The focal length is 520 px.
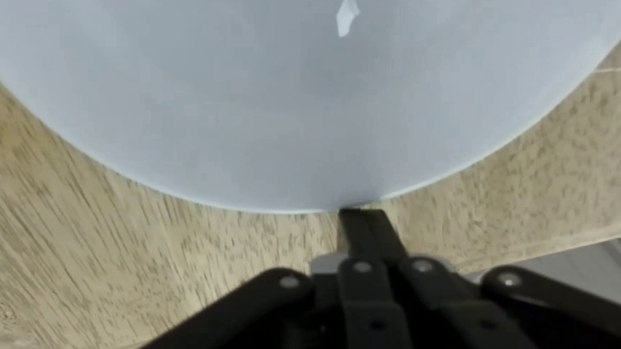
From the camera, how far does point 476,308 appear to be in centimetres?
10.5

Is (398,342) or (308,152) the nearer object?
(398,342)

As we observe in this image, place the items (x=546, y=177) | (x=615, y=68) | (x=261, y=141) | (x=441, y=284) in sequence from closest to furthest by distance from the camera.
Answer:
(x=441, y=284) < (x=261, y=141) < (x=615, y=68) < (x=546, y=177)

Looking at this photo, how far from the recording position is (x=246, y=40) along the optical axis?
13.8cm

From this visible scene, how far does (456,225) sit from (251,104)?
10.0 centimetres

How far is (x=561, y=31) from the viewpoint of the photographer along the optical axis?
143mm

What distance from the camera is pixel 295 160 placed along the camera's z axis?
15.6cm

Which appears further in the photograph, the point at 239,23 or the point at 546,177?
the point at 546,177

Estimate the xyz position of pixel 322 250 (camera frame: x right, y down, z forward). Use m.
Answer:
(0.004, 0.030, 0.203)

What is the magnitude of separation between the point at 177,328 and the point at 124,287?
109 mm

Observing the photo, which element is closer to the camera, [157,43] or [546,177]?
[157,43]

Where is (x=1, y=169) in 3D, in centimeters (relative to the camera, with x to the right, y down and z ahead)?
(-9.7, -0.1, 15.7)

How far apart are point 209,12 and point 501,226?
5.53 inches

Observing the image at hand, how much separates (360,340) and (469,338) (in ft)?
0.06

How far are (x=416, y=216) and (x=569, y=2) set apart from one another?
8.8cm

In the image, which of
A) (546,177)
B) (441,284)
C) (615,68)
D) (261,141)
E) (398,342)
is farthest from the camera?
(546,177)

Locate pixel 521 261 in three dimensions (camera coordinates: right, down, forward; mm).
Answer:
(88, 36, 227)

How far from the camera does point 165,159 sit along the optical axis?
0.472 ft

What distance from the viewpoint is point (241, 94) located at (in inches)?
5.75

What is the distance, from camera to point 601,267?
554 millimetres

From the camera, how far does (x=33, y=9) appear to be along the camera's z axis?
11.5 centimetres

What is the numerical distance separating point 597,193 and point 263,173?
0.434 ft

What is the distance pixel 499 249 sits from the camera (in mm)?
219
